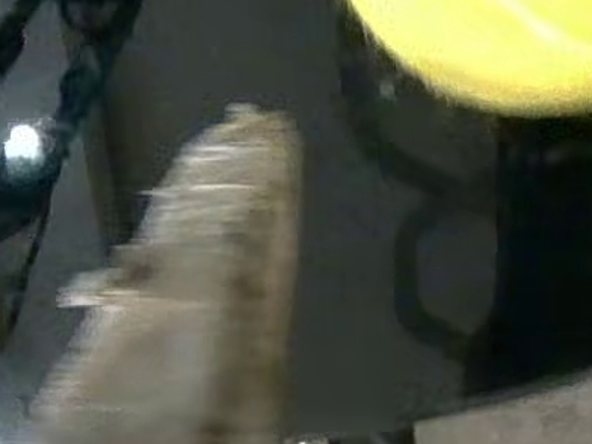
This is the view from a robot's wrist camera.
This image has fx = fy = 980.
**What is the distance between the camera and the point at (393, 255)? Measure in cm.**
Close to 21.7 centimeters.

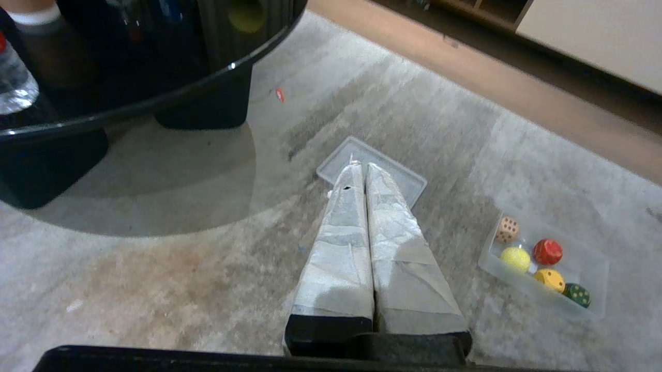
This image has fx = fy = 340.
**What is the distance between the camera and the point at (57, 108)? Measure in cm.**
Close to 38.1 centimeters.

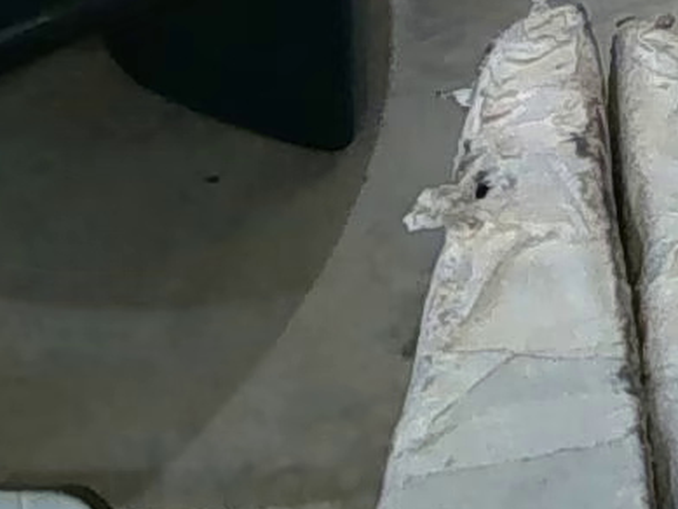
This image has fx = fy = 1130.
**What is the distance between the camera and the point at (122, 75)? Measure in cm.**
Close to 101.2 centimeters.

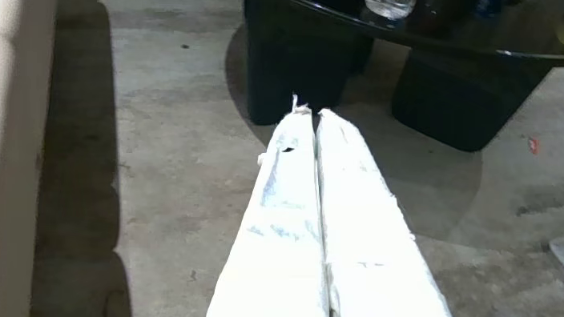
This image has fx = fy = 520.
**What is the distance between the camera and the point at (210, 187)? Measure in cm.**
Close to 102.3 centimeters.

